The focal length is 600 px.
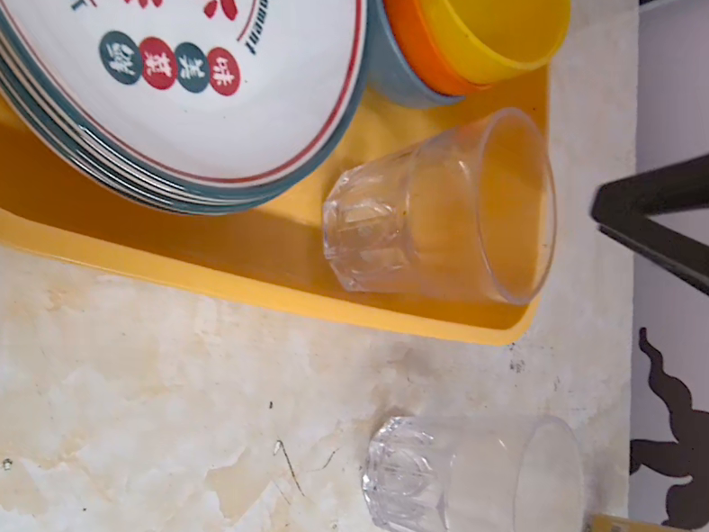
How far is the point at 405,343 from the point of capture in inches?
15.92

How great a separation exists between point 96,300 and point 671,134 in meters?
0.753

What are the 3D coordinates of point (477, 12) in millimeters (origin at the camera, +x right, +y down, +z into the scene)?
(61, -130, 387)

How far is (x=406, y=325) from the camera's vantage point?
272mm

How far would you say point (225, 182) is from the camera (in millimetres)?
232

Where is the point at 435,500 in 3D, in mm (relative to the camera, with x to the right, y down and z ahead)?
(40, 114, 326)

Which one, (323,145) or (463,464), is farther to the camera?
(463,464)

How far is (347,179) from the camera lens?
346 millimetres

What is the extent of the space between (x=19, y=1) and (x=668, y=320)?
0.767 meters

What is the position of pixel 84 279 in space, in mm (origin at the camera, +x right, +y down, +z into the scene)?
(-107, 4, 225)

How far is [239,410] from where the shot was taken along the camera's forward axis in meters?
0.286

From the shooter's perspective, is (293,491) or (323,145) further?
(293,491)

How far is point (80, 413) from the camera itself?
0.217 metres

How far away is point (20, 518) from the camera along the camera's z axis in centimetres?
19.3

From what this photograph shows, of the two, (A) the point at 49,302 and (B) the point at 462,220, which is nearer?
(A) the point at 49,302

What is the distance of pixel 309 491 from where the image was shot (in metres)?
0.323

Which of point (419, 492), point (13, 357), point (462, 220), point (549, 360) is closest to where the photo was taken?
point (13, 357)

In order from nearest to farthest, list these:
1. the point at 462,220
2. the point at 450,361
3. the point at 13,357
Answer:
1. the point at 13,357
2. the point at 462,220
3. the point at 450,361

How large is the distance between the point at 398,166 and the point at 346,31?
0.064 m

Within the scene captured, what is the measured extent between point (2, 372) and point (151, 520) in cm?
9.2

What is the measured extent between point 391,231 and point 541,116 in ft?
0.437

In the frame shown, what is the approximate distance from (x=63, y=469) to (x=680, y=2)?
85.4 cm

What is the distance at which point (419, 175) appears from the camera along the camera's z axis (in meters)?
0.308
